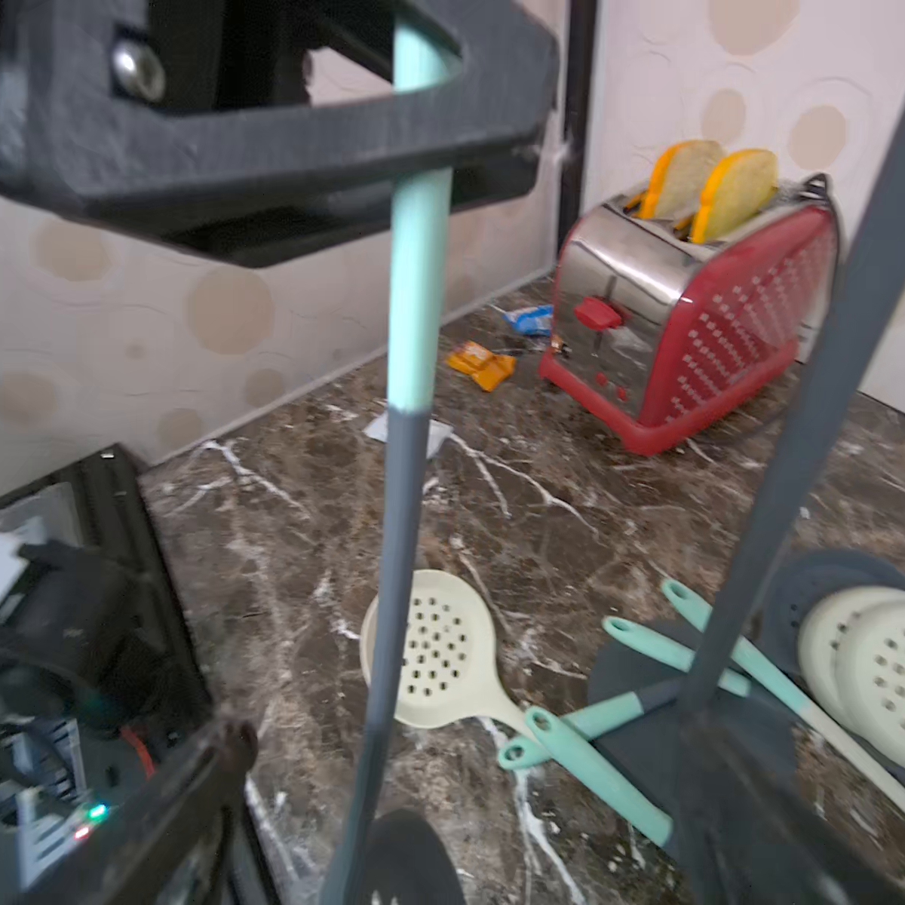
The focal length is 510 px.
In a straight line, how far is the mint-green handle @ column 570, row 749 from the fingertips (m)? Round it.
From the fingertips, the distance to the mint-green handle @ column 570, row 749 comes to 0.28 metres.
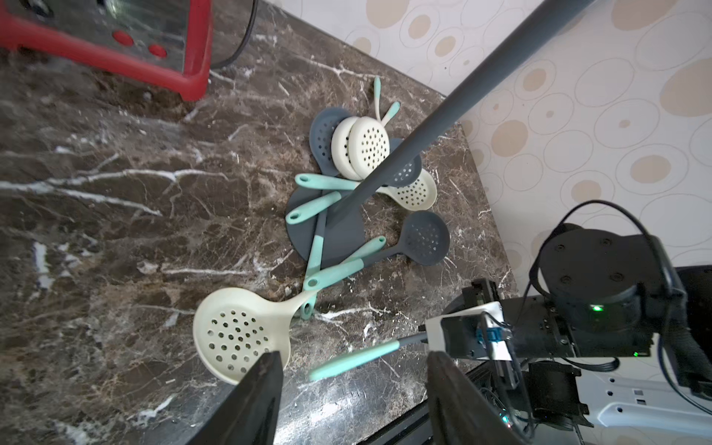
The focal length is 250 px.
In a straight line, how far is the teal handle @ column 310, row 209 from the fingertips (m)? Round it.
From the fingertips, the distance to the teal handle @ column 310, row 209 comes to 0.27 metres.
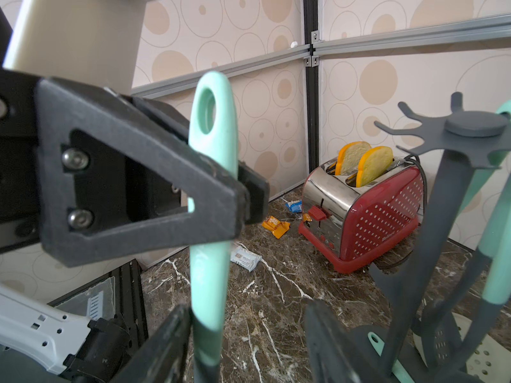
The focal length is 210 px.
In a straight line, how far is the red toaster @ column 362, row 218 from the fingertips (m)? Round it.
From the fingertips, the distance to the red toaster @ column 362, row 218 comes to 0.40 metres.
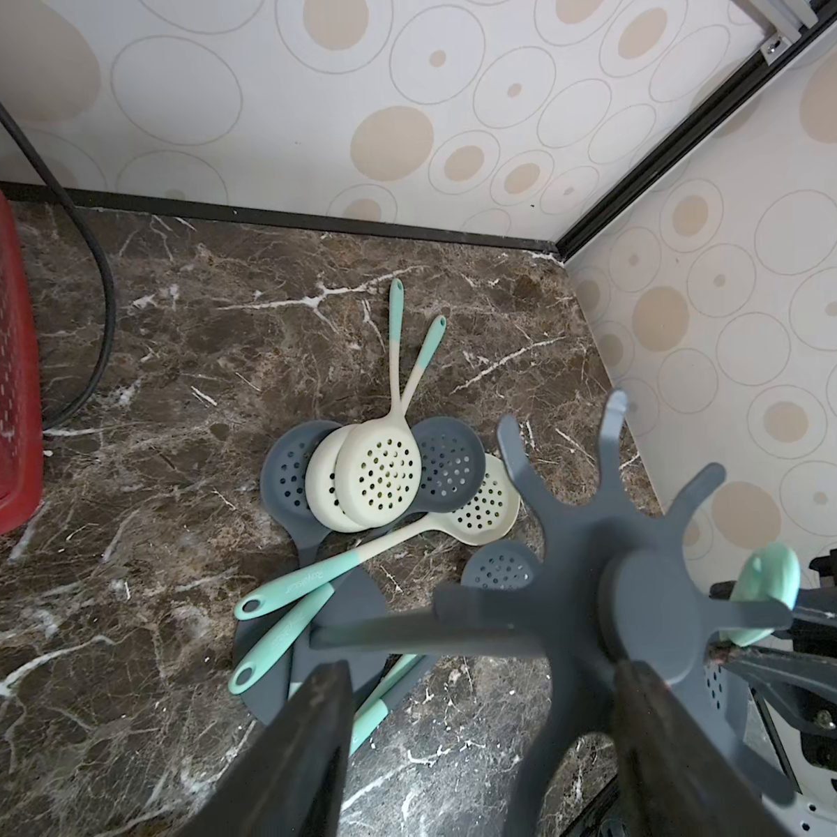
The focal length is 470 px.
In a straight line, how far is the teal handle @ column 287, row 629 from the fingertips (m)? Round it.
From the fingertips, the distance to the teal handle @ column 287, row 629 comes to 0.36 metres.
